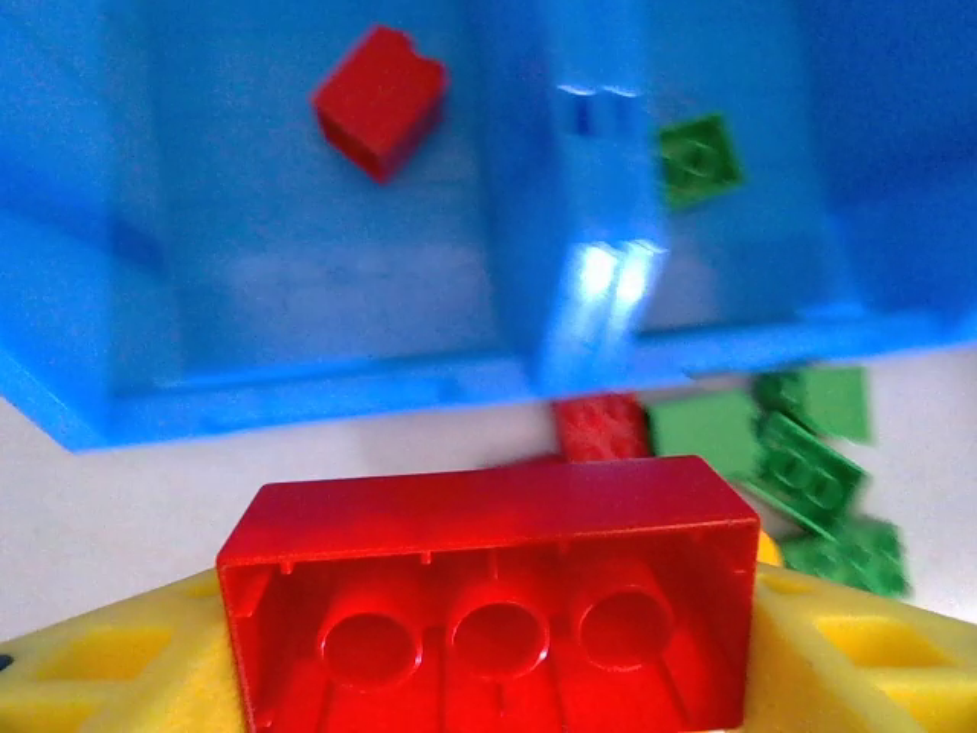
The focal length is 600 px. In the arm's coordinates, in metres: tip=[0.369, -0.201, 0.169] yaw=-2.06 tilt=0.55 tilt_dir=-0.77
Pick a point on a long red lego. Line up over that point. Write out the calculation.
Long red lego: pixel (489, 588)
Going straight down, the gripper lands at: (499, 589)
Gap right in the image ≈ -0.005 m
Gap up in the image ≈ 0.007 m
Image right, in the arm's axes = (cos(yaw), sin(yaw)) = (cos(-2.06), sin(-2.06)) = (-0.470, -0.883)
Image up, in the arm's axes = (-sin(yaw), cos(yaw)) = (0.883, -0.470)
Move = gap right · image right + gap up · image up = -0.005 · (-0.470, -0.883) + 0.007 · (0.883, -0.470) = (0.009, 0.001) m
New position = tip + move = (0.369, -0.201) + (0.009, 0.001) = (0.378, -0.200) m
Length of the move = √(0.009² + 0.001²) = 0.009 m
Lined up before moving (within 0.02 m)? 0.009 < 0.02, so yes
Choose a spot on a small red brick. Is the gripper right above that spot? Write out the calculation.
Small red brick: pixel (380, 100)
Going straight down, the gripper lands at: (499, 589)
Gap right in the image ≈ -0.021 m
Gap up in the image ≈ 0.138 m
Image right, in the arm's axes = (cos(yaw), sin(yaw)) = (cos(-2.06), sin(-2.06)) = (-0.470, -0.883)
Image up, in the arm's axes = (-sin(yaw), cos(yaw)) = (0.883, -0.470)
Move = gap right · image right + gap up · image up = -0.021 · (-0.470, -0.883) + 0.138 · (0.883, -0.470) = (0.132, -0.046) m
New position = tip + move = (0.369, -0.201) + (0.132, -0.046) = (0.501, -0.247) m
Length of the move = √(0.132² + (-0.046)²) = 0.140 m
Lined up (within 0.02 m)? 0.140 ≥ 0.02, so no
